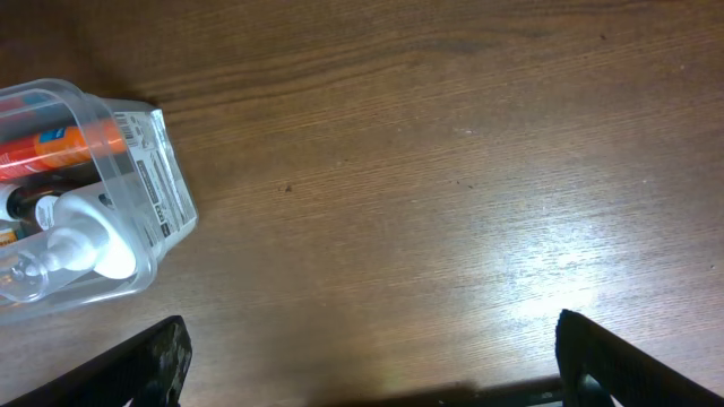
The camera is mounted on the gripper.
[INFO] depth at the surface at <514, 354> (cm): 34.9
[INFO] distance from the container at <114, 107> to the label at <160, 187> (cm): 6.0
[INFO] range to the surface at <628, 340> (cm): 34.2
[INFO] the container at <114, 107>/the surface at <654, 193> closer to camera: container at <114, 107>
